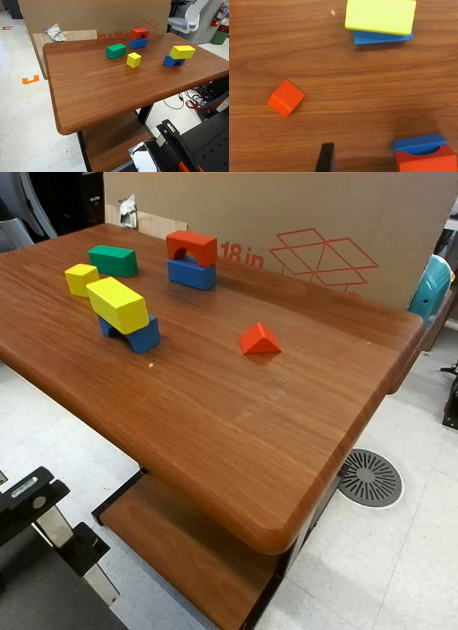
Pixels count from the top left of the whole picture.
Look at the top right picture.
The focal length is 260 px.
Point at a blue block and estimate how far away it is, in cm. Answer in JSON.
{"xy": [419, 140], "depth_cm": 31.5}
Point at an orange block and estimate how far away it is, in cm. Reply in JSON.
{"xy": [428, 169], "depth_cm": 28.0}
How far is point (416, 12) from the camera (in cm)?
28.4
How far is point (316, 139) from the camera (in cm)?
33.4
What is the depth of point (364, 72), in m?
0.306
